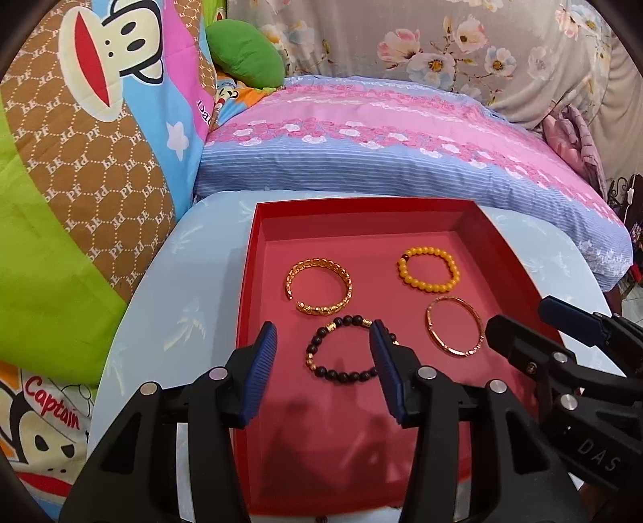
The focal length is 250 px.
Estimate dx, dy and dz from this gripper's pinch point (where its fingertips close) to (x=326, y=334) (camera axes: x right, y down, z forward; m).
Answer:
(0.004, 0.021, 0.055)

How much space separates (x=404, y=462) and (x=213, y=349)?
168 mm

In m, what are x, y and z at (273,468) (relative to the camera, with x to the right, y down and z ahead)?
(-0.031, 0.136, 0.118)

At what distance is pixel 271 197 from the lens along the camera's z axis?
318 millimetres

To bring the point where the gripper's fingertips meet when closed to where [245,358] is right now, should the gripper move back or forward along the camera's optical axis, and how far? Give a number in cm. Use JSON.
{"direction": "back", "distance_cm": 4.2}

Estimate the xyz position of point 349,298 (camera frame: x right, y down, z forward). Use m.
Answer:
(0.023, 0.031, 0.206)

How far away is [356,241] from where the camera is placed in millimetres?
257

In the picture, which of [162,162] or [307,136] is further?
[307,136]

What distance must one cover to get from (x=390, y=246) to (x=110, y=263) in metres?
0.293

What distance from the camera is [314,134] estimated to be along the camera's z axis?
0.378 metres

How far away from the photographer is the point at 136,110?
0.609 ft

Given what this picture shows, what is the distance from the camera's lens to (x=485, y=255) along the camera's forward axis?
0.224m

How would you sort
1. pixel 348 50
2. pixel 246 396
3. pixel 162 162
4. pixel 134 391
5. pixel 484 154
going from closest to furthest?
pixel 246 396
pixel 134 391
pixel 162 162
pixel 484 154
pixel 348 50

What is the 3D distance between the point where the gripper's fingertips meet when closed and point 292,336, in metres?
0.066

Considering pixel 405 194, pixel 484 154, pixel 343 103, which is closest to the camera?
pixel 405 194

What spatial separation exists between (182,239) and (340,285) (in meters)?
0.194

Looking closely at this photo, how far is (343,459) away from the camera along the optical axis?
124 millimetres

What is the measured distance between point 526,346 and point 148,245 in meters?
0.335

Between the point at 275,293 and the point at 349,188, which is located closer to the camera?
the point at 275,293

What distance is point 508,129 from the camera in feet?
2.220

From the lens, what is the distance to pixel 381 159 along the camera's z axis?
0.337m

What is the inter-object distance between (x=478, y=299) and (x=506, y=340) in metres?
0.135

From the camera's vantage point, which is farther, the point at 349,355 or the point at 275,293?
the point at 275,293

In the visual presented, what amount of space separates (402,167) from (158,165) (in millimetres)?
334

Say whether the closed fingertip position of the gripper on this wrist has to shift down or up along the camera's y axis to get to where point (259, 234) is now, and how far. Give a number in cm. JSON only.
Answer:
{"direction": "up", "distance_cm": 6.0}

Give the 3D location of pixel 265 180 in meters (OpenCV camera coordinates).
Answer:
(-0.087, -0.126, 0.364)

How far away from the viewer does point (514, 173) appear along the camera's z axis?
0.355 m
